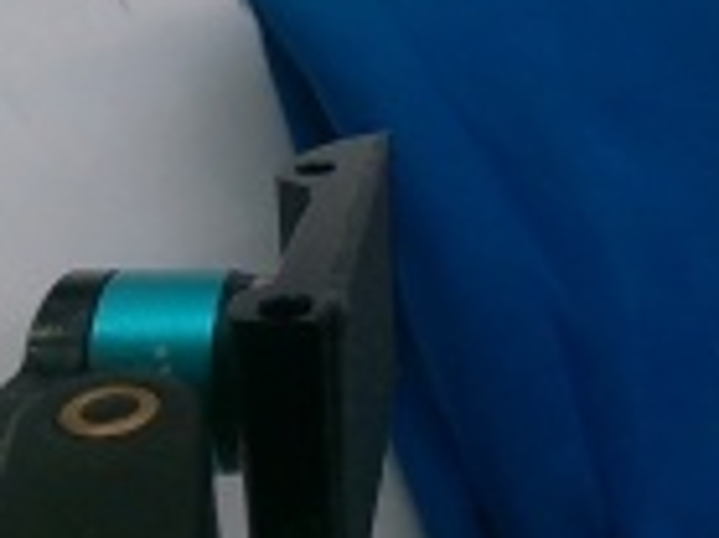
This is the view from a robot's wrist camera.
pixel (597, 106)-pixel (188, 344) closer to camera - pixel (188, 344)
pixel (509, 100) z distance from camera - 0.141 m
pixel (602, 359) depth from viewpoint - 0.133 m
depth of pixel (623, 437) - 0.133 m
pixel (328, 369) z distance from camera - 0.077 m
